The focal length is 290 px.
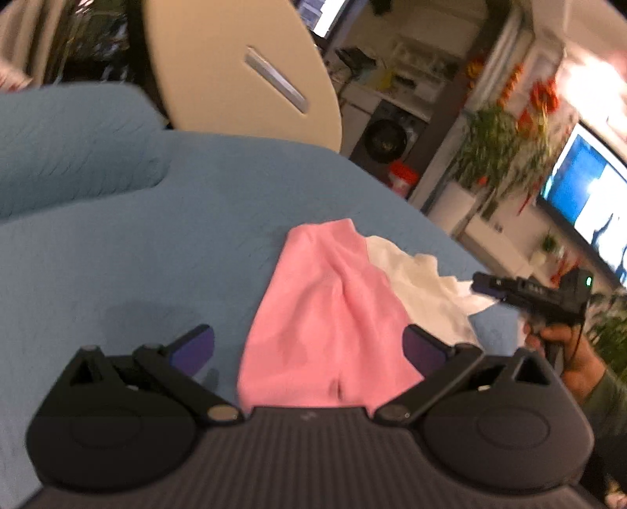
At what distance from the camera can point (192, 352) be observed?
104 mm

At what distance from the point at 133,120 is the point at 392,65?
314.9 cm

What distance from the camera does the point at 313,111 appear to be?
1016 mm

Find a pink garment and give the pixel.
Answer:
(321, 313)

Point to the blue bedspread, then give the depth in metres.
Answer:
(157,243), 0.313 metres

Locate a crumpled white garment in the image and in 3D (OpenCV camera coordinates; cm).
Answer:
[423,286], at (19.4, 4.0, 46.7)

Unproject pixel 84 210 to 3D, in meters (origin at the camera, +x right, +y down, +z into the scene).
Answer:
(-0.315, -0.073, 0.309)

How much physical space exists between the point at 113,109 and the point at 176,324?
1.219 feet

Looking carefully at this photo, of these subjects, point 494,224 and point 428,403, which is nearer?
point 428,403

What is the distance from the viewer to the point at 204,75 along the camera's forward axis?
0.68m

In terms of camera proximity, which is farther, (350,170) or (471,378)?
(350,170)

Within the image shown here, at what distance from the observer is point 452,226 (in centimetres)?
220.8

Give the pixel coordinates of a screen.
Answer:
(588, 196)

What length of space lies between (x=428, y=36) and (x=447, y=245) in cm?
268.9

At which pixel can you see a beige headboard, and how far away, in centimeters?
(235, 71), 72.6 centimeters

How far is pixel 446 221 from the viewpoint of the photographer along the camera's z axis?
2200mm

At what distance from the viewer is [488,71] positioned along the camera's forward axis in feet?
5.57

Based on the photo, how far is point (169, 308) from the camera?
255 mm

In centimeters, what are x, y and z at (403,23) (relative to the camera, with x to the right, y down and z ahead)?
(99.6, -255.9, 217.8)

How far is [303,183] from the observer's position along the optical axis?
0.67m

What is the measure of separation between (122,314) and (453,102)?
2.80 meters

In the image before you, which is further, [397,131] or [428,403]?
[397,131]
